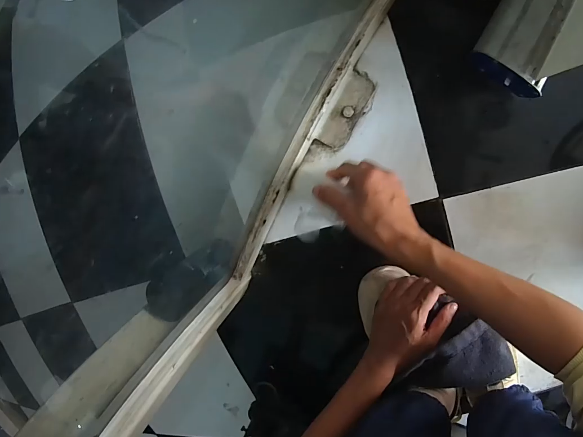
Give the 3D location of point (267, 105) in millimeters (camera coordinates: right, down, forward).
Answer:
(-33, -134, 403)

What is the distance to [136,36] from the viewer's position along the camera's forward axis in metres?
0.470

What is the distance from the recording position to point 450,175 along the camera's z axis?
0.404 meters

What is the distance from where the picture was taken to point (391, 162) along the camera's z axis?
41.8 cm

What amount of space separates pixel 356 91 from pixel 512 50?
7.58 inches

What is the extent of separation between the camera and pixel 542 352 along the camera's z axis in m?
0.225

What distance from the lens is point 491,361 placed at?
33.5cm

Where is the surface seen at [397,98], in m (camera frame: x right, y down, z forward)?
(0.125, -0.150, 0.396)

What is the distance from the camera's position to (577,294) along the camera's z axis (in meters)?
0.379

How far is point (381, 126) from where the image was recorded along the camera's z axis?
1.350ft

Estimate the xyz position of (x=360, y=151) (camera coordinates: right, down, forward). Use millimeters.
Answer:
(85, -84, 426)

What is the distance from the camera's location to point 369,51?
0.390 m

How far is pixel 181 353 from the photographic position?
31.8 centimetres
